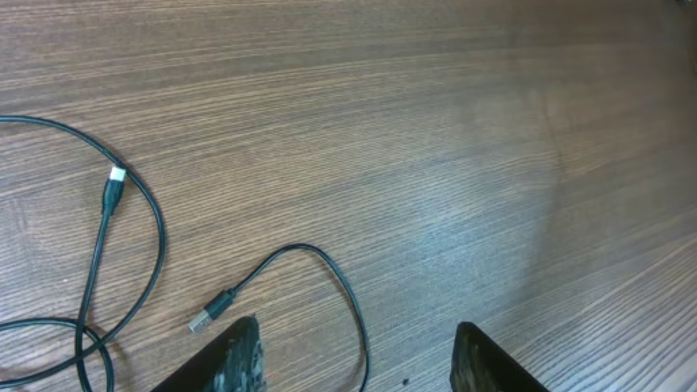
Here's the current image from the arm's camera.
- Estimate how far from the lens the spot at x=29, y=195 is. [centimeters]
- Around 25.1 cm.
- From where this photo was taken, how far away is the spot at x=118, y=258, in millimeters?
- Around 263 mm.
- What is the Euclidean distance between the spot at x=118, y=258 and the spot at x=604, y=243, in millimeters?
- Around 438 mm.
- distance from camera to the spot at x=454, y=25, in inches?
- Around 16.4 in.
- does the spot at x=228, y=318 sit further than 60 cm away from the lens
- No.
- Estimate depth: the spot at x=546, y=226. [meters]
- Around 0.412 m.
